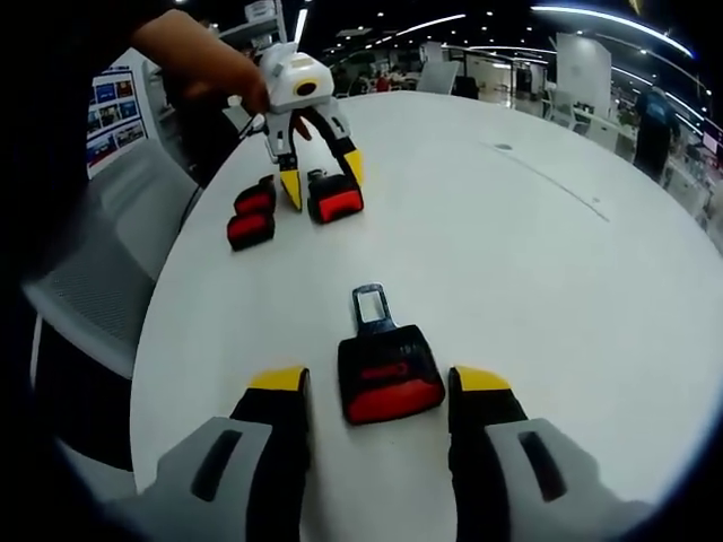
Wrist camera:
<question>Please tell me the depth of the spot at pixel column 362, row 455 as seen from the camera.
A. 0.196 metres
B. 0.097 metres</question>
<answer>B</answer>
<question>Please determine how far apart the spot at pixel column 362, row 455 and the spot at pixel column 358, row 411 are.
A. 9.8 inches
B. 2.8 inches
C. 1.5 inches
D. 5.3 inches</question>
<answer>C</answer>
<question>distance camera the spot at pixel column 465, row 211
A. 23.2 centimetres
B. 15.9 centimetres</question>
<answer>A</answer>
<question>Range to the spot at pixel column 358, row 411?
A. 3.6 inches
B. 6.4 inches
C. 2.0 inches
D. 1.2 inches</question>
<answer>A</answer>
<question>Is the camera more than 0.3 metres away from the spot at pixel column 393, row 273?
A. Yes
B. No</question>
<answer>B</answer>
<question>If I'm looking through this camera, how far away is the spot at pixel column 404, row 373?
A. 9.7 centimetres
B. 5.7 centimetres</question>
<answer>A</answer>
